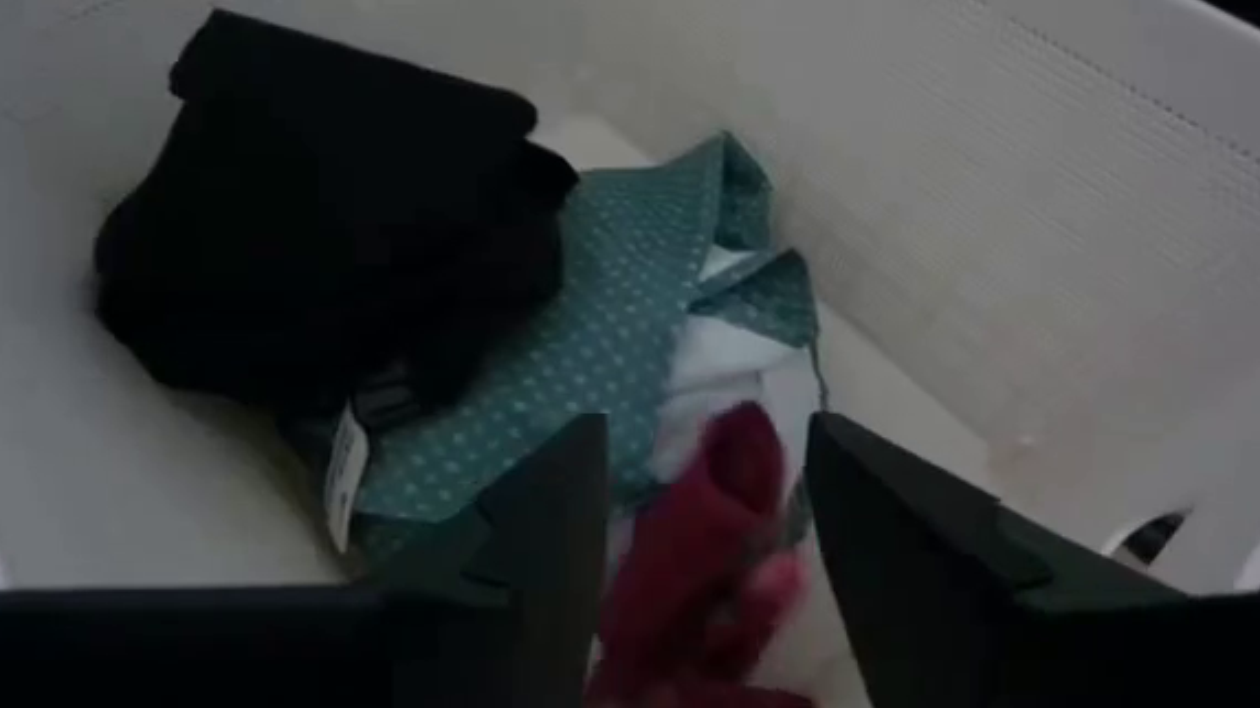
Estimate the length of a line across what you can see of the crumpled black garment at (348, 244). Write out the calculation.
True size ≈ 13.2 cm
Edge pixels: (139, 184), (545, 301)
Size in the image = √((545 - 139)² + (301 - 184)²) = 423 px
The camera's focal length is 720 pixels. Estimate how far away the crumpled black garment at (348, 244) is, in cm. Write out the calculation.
Depth = focal length · true size / size in the image = 720 · 13.2 / 423 = 22.5 cm
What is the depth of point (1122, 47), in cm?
21.8
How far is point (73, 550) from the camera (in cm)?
13.7
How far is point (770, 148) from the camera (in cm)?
35.9
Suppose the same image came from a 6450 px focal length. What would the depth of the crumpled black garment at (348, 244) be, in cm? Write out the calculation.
Depth = focal length · true size / size in the image = 6450 · 13.2 / 423 = 201.3 cm
